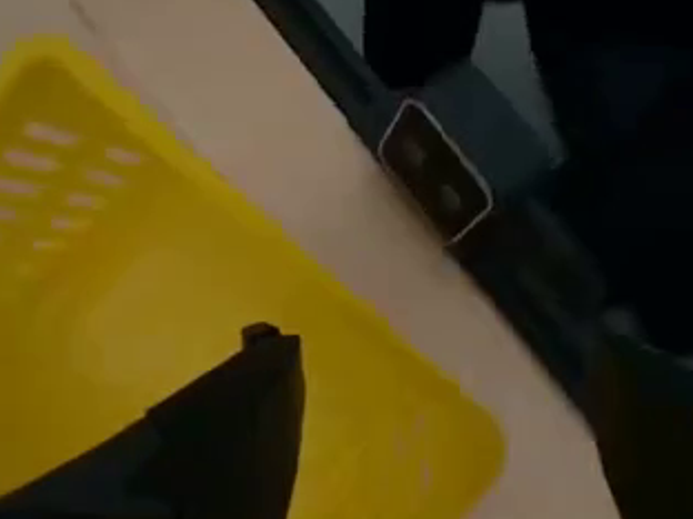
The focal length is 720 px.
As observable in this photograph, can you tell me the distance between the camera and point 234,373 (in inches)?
3.46

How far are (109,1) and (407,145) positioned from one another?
12.8cm

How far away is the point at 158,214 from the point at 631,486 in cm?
17.5

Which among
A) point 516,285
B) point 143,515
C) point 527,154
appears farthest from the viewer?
point 516,285

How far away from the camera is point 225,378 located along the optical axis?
0.287ft

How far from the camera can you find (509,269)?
24.3 cm

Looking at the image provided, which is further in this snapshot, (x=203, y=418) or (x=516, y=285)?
(x=516, y=285)

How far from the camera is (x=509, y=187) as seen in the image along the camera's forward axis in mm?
207

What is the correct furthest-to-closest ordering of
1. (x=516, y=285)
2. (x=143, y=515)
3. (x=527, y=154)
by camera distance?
(x=516, y=285), (x=527, y=154), (x=143, y=515)

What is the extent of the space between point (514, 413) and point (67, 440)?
14.3 centimetres

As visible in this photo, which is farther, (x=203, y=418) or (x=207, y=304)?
(x=207, y=304)

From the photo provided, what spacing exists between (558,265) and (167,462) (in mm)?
181

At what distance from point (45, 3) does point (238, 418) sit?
23.9cm

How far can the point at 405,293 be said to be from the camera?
0.826 feet

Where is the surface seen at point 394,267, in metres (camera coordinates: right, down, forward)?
(0.017, 0.003, 0.254)

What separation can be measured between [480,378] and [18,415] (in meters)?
0.146

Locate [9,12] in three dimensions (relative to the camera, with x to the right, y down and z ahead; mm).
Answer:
(-119, -89, 261)

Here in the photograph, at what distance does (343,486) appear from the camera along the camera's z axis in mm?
222

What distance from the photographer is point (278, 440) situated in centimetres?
9.0

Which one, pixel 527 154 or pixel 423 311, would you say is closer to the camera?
pixel 527 154

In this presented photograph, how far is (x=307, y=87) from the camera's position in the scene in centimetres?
26.7

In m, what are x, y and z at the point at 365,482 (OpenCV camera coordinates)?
(0.006, 0.068, 0.222)

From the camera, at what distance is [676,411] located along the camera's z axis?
0.260ft
